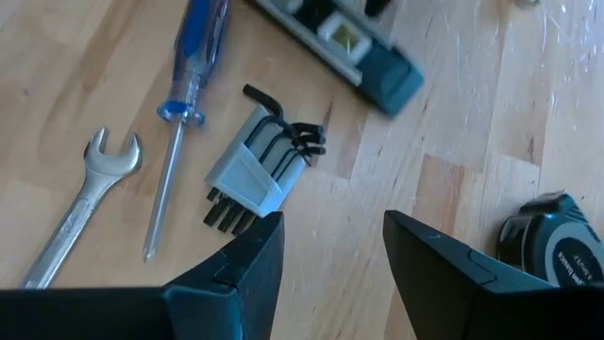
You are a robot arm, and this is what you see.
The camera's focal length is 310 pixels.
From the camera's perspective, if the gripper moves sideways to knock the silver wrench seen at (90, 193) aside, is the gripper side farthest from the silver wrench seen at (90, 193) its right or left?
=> right
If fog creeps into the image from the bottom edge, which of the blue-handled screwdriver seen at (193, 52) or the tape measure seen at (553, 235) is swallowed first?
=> the tape measure
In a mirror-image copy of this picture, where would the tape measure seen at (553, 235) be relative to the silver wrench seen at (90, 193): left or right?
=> left
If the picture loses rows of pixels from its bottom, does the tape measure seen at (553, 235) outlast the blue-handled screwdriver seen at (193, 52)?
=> no
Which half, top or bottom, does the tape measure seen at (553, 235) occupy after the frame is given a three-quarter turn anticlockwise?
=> bottom
